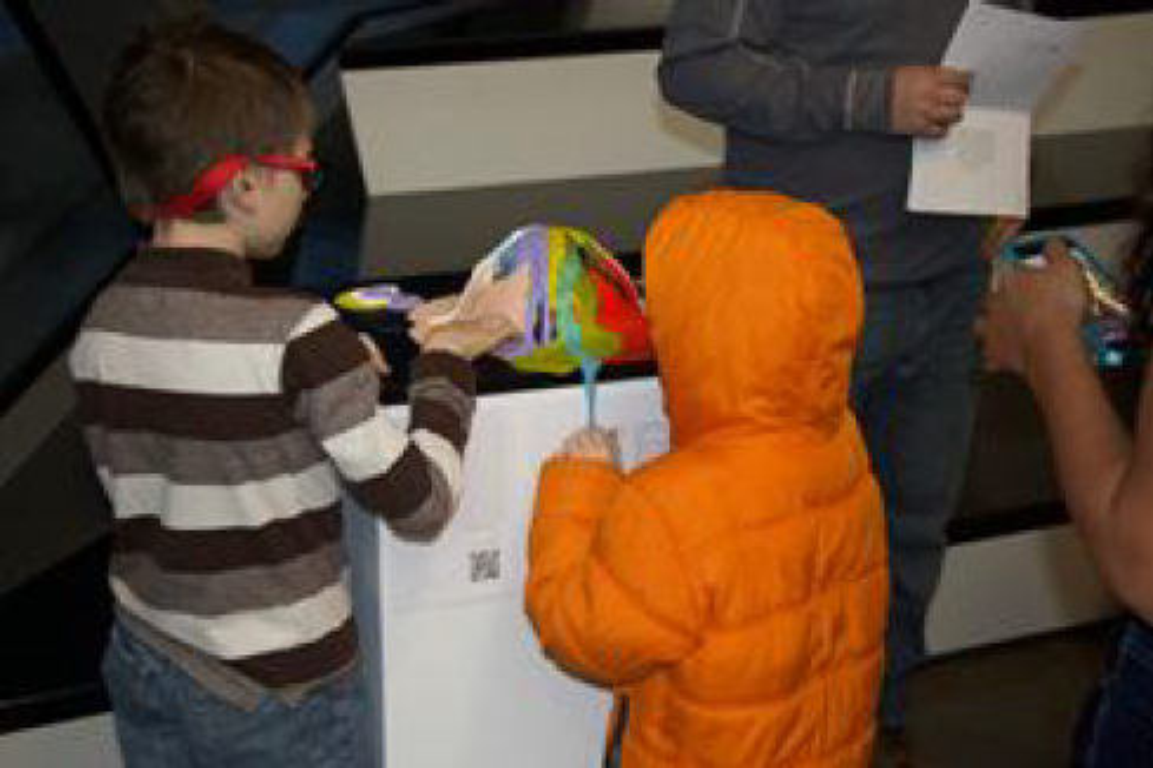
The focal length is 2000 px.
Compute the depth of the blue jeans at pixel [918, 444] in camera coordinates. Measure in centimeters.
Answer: 274.4 cm.
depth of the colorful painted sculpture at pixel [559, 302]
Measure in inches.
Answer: 89.0 in.
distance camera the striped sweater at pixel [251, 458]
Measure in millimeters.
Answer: 2048 mm.
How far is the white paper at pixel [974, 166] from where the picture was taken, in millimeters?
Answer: 2587 mm.
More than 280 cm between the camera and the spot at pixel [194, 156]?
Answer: No.
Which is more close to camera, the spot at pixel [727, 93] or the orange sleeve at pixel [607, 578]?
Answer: The orange sleeve at pixel [607, 578].
